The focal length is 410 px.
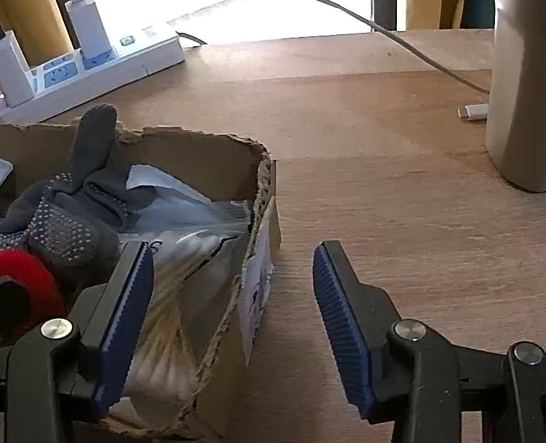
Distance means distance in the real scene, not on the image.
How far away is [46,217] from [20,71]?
0.196m

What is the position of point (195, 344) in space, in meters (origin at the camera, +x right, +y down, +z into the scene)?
(-0.029, 0.049, 0.156)

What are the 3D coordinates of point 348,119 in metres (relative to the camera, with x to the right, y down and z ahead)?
(0.054, -0.071, 0.283)

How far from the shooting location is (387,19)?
3.598 ft

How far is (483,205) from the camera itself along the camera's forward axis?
0.220 m

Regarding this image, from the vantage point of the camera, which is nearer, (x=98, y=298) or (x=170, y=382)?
(x=98, y=298)

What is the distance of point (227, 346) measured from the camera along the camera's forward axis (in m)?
0.133

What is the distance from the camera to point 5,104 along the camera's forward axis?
311 millimetres

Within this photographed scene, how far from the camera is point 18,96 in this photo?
0.302 meters

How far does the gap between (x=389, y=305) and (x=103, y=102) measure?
0.330 meters

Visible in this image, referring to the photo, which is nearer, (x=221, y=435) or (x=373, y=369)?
(x=373, y=369)

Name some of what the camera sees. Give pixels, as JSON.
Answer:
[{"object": "scrunchie", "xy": [16, 269]}]

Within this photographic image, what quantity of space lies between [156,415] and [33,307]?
65 millimetres

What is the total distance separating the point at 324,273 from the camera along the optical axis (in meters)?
0.112

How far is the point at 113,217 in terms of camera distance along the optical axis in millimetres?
188

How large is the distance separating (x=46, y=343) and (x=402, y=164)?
0.225 metres

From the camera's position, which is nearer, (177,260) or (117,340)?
(117,340)

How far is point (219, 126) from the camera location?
29.7 centimetres
